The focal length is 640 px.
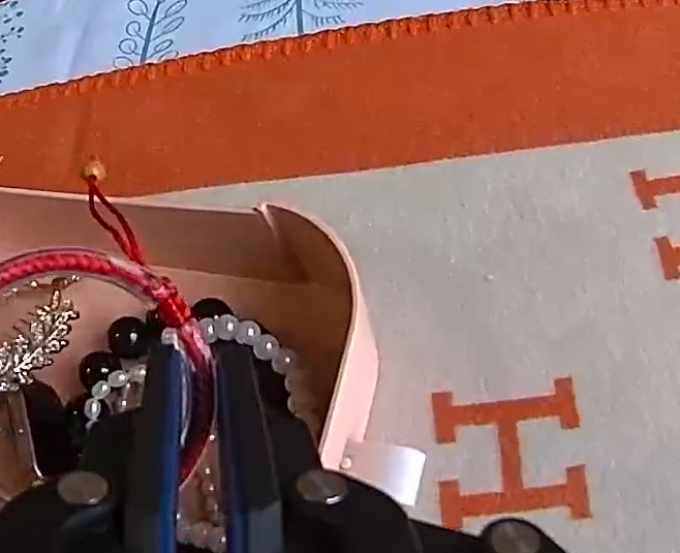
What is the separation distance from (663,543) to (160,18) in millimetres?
320

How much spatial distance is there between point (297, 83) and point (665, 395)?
0.189 meters

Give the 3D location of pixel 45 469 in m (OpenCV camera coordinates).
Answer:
(-0.087, 0.063, 0.175)

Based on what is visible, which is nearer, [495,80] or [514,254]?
[514,254]

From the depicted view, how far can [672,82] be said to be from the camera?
0.228 m

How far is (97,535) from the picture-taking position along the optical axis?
7.4cm

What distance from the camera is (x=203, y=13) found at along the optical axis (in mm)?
295

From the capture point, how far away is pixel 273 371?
18.4 centimetres

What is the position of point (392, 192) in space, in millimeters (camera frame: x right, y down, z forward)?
(19, -30, 228)

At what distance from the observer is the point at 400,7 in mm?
272

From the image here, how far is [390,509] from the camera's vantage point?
0.263 ft

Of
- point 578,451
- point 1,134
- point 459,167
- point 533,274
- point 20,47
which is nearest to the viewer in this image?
point 578,451

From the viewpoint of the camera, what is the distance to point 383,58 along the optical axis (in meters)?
0.257

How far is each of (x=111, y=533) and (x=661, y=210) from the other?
0.670ft

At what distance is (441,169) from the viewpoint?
230 millimetres

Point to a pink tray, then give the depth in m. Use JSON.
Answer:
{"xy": [352, 343], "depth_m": 0.154}

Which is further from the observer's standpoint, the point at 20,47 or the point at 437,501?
the point at 20,47

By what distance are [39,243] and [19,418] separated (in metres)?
0.077
